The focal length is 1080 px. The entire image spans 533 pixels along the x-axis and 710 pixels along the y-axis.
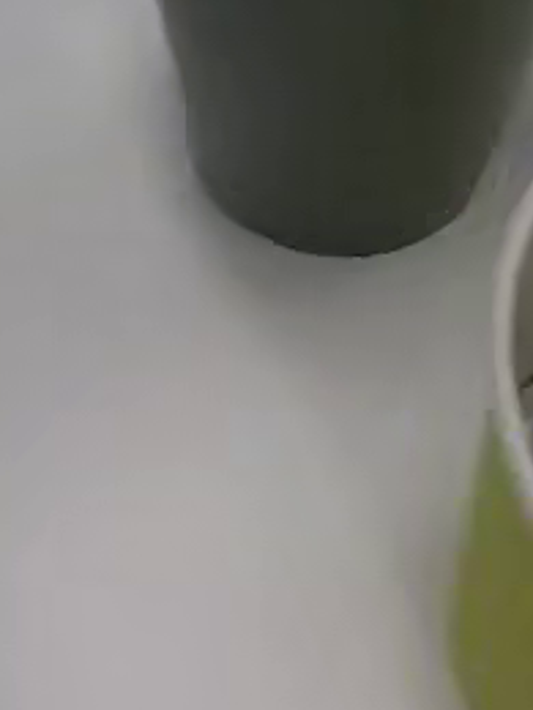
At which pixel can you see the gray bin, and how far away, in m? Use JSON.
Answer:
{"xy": [351, 58], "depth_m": 0.414}

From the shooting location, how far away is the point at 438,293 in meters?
0.535

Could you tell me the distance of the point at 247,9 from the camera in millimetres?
405

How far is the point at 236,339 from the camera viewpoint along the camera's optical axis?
52.1 centimetres

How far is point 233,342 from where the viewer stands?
520 millimetres

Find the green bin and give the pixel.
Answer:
[528,656]

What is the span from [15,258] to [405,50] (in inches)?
9.07

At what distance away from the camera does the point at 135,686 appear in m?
0.436

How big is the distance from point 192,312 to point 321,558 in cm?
13.8

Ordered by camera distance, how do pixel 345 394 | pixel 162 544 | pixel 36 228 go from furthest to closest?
pixel 36 228
pixel 345 394
pixel 162 544

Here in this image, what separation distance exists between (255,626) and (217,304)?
0.532ft

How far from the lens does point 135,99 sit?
59.5cm

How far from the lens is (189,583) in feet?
1.509

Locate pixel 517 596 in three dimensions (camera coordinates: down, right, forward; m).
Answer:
(0.066, 0.068, 0.293)

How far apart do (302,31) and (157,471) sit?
0.656 feet

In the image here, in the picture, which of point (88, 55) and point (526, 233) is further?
point (88, 55)

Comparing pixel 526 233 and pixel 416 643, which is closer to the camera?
pixel 526 233

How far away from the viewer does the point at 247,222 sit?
1.800 feet

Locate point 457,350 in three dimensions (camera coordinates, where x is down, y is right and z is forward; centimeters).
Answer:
(-0.1, 9.0, 52.0)
